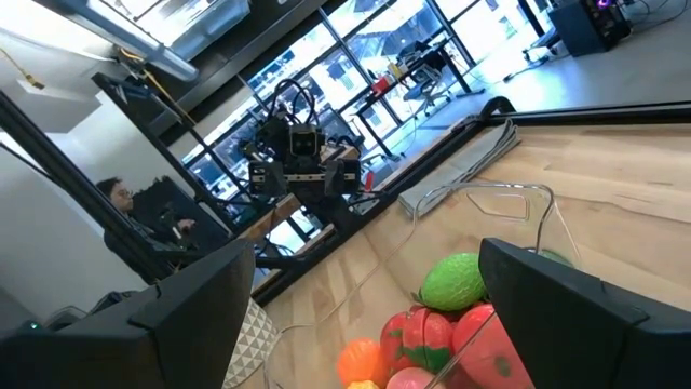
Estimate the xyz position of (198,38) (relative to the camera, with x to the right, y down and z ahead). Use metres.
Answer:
(-1.361, -1.446, 3.273)

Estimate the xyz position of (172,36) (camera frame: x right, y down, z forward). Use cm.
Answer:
(-147.5, -134.8, 300.5)

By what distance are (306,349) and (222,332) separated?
0.459 m

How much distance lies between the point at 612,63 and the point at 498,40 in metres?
1.408

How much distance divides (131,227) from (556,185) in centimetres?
67.4

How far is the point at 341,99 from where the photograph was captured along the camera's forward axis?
3.676 meters

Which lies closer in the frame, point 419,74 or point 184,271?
point 184,271

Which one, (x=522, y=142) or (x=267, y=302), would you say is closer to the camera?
(x=522, y=142)

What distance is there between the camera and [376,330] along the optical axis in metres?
0.431

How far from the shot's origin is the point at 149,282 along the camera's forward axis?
2.112 ft

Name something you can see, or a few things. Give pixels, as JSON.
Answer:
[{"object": "person", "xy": [137, 226]}]

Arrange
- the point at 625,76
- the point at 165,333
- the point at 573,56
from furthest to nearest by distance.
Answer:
1. the point at 573,56
2. the point at 625,76
3. the point at 165,333

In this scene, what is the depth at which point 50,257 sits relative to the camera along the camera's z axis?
2.333 meters

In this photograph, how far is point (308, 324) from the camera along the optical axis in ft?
1.826

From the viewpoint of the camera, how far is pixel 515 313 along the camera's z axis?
91 mm

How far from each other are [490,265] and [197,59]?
390.0cm

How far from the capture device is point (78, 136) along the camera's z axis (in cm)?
256.0

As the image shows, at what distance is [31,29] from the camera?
2.257 metres
